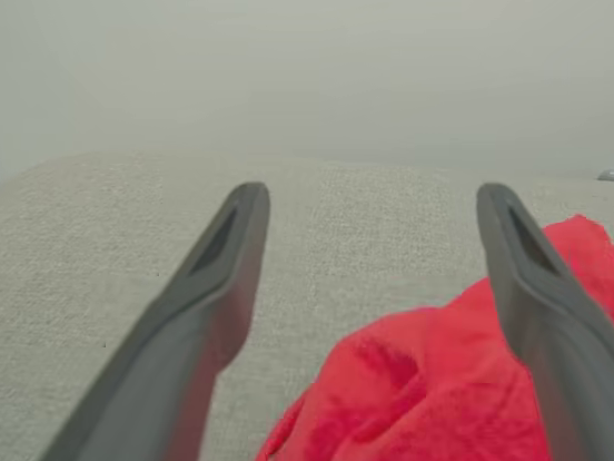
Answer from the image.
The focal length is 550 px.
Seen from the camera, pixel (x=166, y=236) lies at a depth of 0.373 metres.
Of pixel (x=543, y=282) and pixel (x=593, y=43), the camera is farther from pixel (x=593, y=43).
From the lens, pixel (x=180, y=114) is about 0.807 metres away.
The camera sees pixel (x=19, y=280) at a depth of 0.347 metres.
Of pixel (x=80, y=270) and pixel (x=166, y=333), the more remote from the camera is pixel (x=80, y=270).
